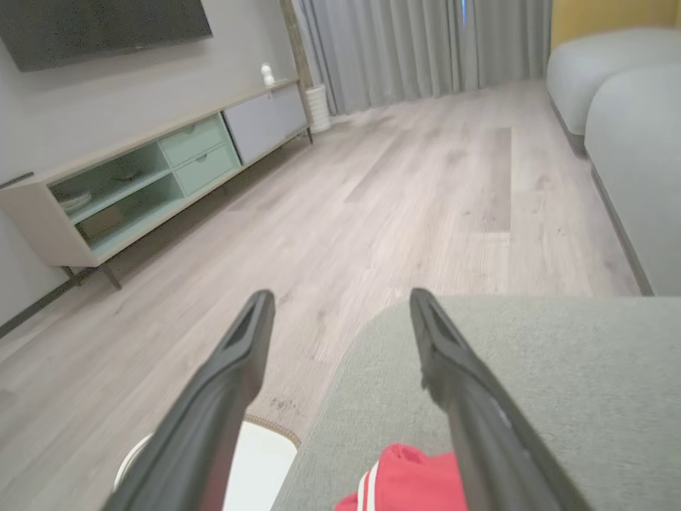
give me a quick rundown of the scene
It's a living room with a light wood floor, a low TV cabinet along the left wall and grey curtains at the back. Light grey upholstered seating is on the right, and a red cloth-like item with white stripes lies on a grey surface near the gripper fingers.
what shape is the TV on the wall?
It's a flat rectangle, partly cut off by the top of the frame.
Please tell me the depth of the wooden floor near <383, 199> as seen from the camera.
about 1.6 m
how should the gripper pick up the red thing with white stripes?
It looks like soft fabric, so pinch a raised fold between the fingers and lift gently.
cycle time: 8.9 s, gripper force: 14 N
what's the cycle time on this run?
8.9 s
